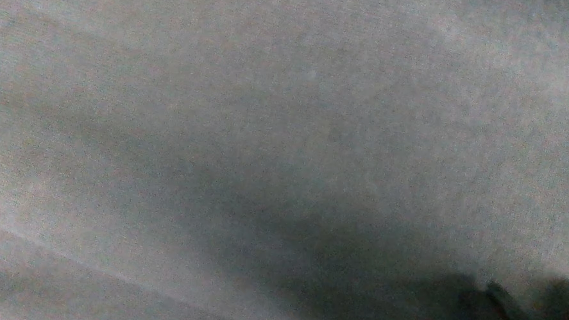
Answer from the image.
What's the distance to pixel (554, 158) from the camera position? About 11.6 centimeters.
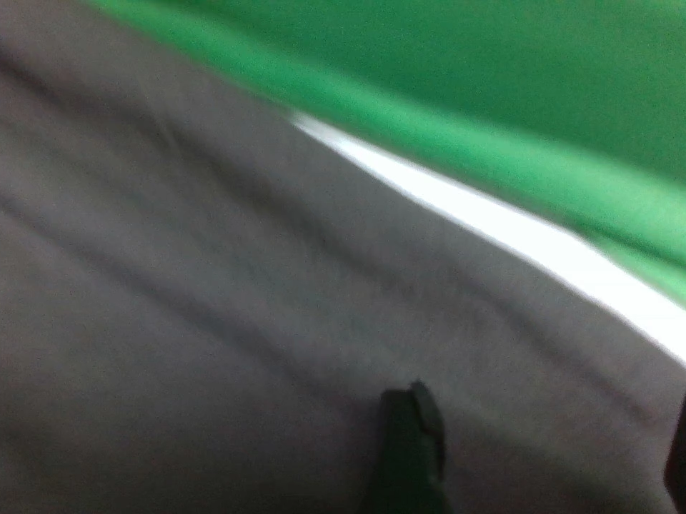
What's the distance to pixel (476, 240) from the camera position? About 16.3 centimeters.
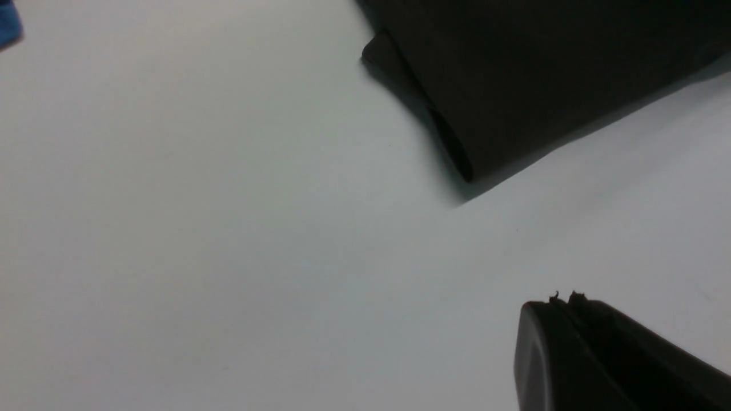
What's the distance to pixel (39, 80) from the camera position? About 32.1 centimeters.
